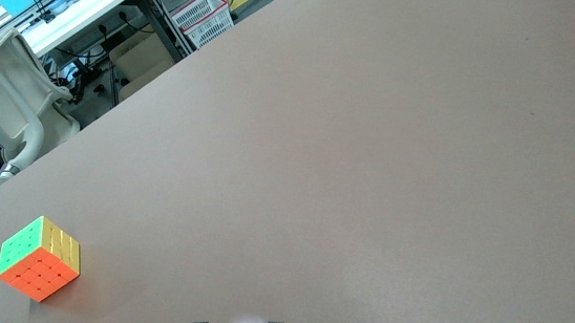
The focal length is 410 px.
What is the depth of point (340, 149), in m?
0.405
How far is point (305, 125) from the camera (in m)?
0.457
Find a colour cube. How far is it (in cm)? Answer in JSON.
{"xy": [39, 262], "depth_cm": 43.9}
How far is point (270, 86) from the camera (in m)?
0.548
